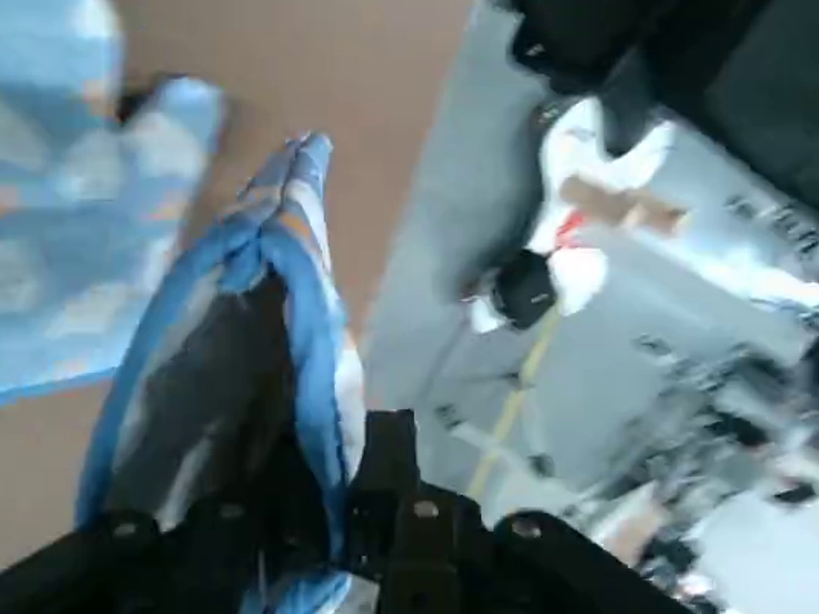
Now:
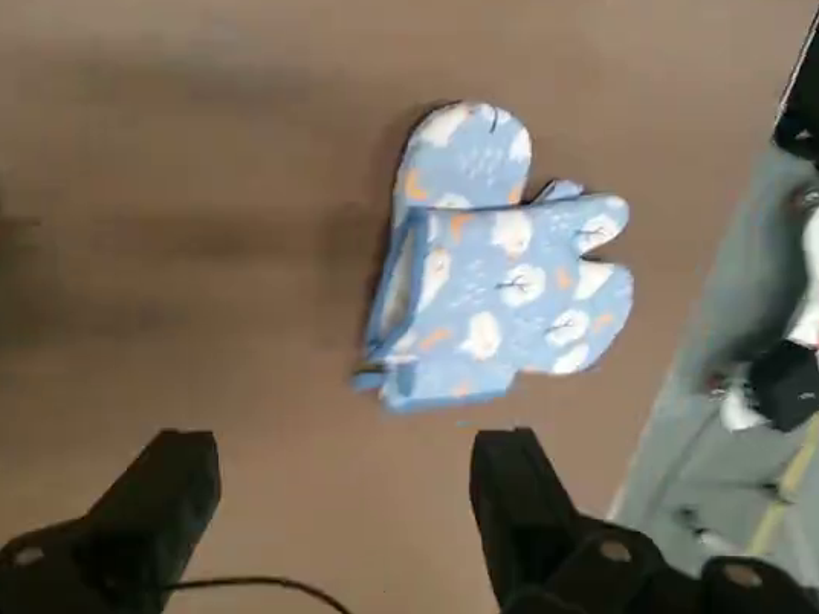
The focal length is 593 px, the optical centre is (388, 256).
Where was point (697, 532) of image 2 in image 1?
[454, 424]
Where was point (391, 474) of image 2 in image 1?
out of view
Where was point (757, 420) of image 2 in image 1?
[500, 322]
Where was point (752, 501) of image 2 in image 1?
[499, 390]
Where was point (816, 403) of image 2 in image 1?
[547, 303]
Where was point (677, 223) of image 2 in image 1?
[361, 139]
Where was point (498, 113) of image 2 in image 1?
out of view
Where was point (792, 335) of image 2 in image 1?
[528, 244]
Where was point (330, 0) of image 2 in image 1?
out of view
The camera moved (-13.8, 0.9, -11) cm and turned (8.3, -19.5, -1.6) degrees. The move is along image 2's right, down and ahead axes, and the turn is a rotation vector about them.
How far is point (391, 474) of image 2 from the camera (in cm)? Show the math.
In image 1: out of view, so can't triangulate
Depth ~ 56.0 cm
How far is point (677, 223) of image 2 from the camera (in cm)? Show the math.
In image 1: (361, 139)
Lens distortion: small
Corrected for the turn = (361, 139) rotated by (-8.3, 19.5, 1.6) degrees = (569, 226)
Parallax in x = 569 - 677 = -108 px
Pixels from centre = 569 - 388 = 181 px
Depth = (focal length * move right - pixels from centre * move ahead) / parallax = (593 * (-13.8) - 181 * (-11)) / (-108) = (-8183.4 - (-1991)) / (-108) = -6192.4 / (-108) = 57.3 cm
